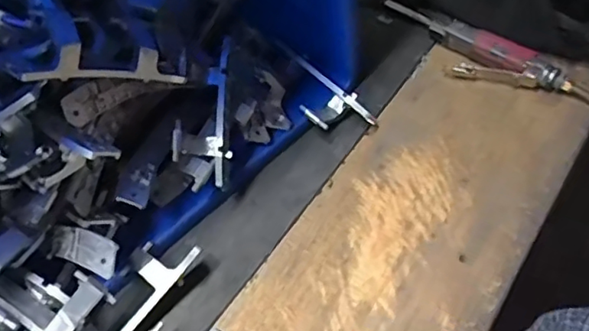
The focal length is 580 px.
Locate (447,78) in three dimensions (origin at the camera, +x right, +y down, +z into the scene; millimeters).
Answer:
(174, -99, 657)

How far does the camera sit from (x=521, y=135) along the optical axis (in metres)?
0.596

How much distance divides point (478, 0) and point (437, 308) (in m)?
0.385

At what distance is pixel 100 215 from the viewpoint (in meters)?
0.500

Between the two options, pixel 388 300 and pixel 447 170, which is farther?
pixel 447 170

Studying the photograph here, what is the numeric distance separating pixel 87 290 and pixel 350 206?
0.825 ft

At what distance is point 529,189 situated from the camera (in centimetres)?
55.1

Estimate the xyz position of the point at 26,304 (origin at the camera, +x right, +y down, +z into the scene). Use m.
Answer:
(-0.209, 0.108, 0.458)

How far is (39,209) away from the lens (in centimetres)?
45.2

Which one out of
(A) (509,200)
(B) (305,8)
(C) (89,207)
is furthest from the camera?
(B) (305,8)

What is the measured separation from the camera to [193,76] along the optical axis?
0.562 metres

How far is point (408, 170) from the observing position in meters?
0.586

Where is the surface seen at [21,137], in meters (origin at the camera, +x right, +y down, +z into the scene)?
(-0.214, -0.022, 0.456)

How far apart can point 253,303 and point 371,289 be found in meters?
0.105

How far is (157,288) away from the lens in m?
0.505

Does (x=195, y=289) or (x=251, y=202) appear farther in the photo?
(x=251, y=202)

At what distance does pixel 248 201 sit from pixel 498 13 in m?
0.377

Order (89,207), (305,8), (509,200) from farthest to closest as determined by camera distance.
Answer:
(305,8)
(509,200)
(89,207)

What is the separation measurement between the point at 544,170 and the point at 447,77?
15.5cm

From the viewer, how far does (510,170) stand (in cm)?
56.9

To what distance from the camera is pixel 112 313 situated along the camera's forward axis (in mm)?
498

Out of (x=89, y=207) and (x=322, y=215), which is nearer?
(x=89, y=207)

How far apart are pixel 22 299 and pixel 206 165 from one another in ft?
0.623
